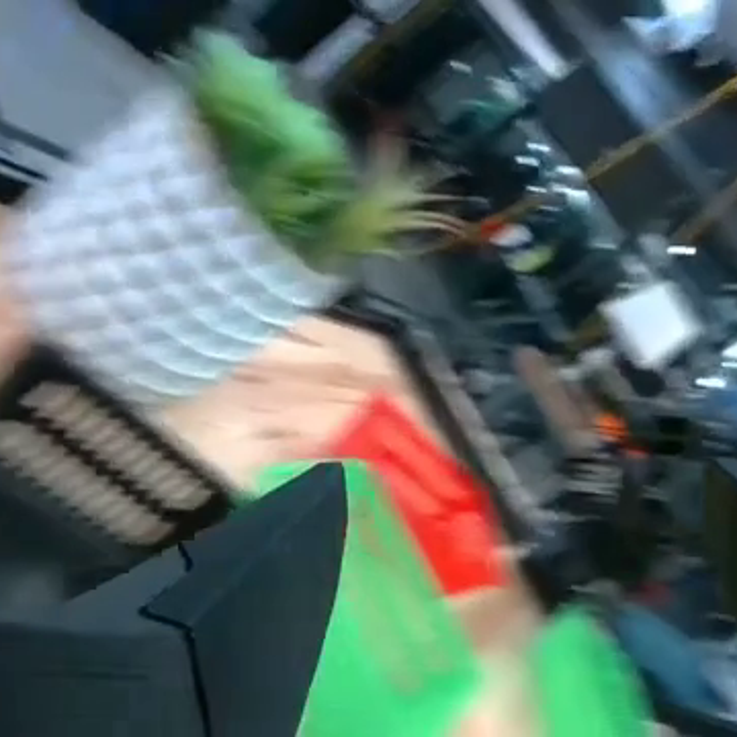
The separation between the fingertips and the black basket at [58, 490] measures 0.242 metres.
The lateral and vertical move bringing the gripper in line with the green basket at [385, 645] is 0.059 metres to the left and 0.244 metres down.
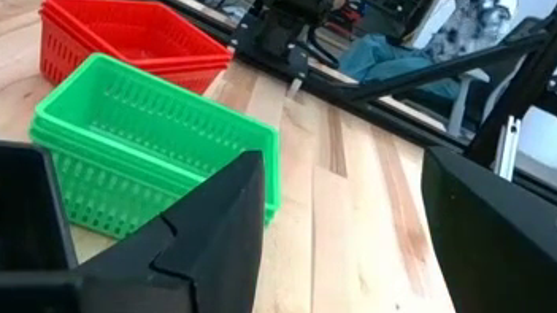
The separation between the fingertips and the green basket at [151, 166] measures 0.211 metres.
